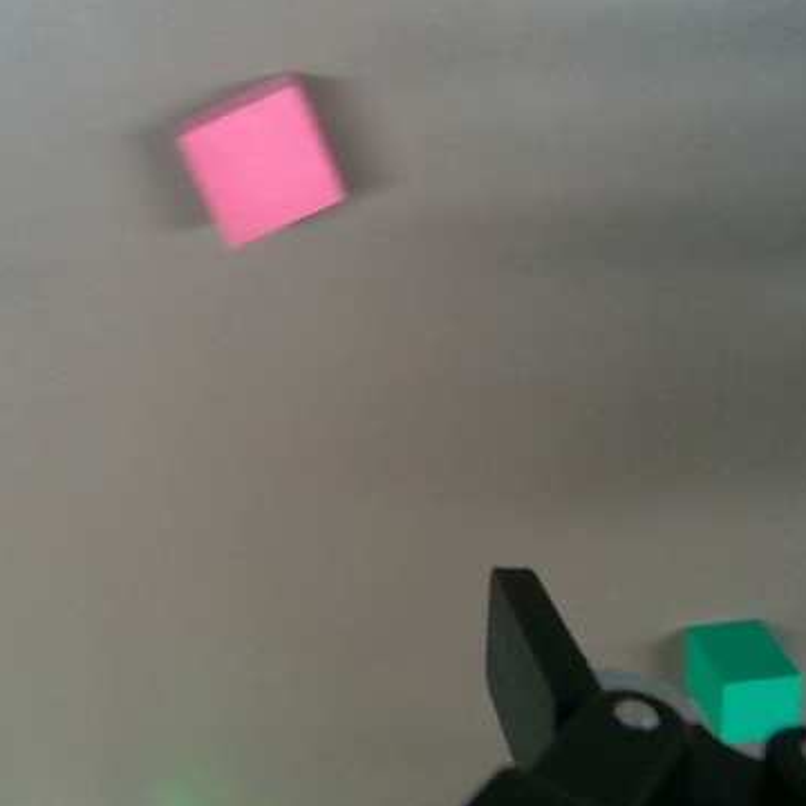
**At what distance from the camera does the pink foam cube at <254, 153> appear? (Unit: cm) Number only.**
40.0

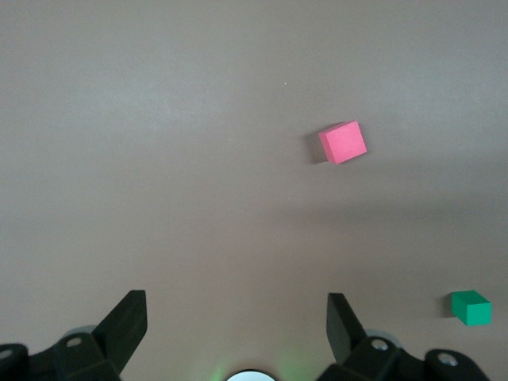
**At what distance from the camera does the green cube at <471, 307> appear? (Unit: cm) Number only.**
62.8

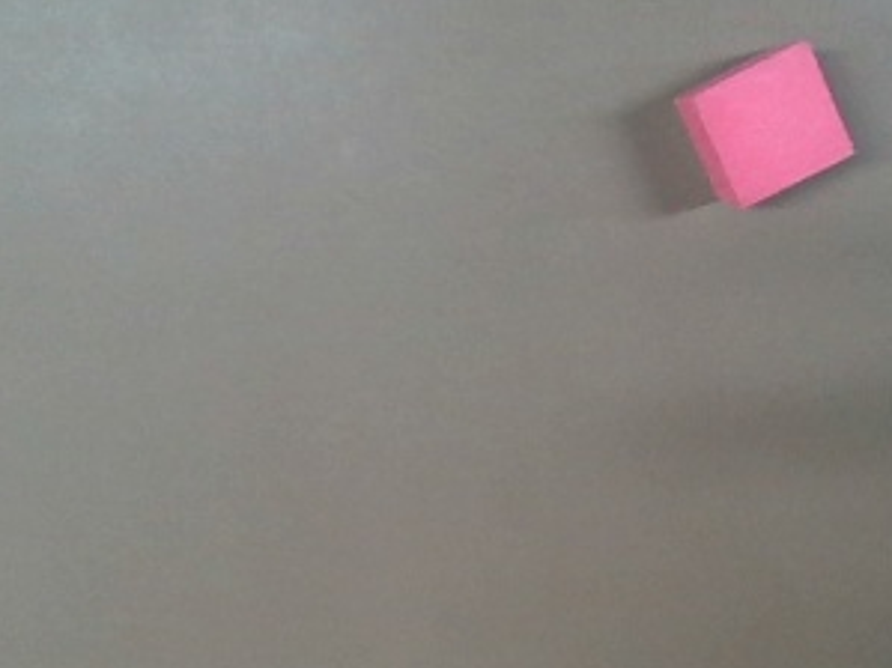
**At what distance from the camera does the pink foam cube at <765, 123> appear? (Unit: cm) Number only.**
54.2

